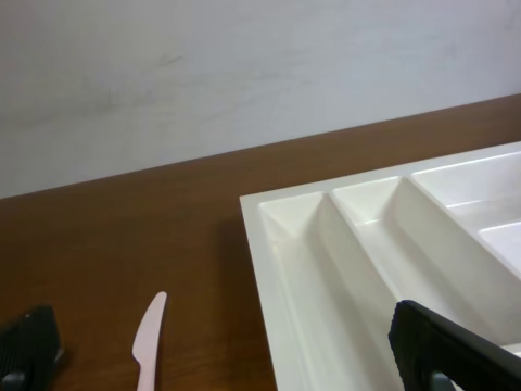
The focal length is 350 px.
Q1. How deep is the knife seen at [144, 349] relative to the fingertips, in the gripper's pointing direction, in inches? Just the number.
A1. 5.5

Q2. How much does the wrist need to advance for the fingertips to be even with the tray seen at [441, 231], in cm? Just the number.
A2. 19.6

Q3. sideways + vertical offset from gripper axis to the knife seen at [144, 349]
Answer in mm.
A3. left 69 / down 176

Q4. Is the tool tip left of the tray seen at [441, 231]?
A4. yes

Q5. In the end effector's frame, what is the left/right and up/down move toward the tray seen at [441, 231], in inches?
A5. right 7.5 / down 3.7

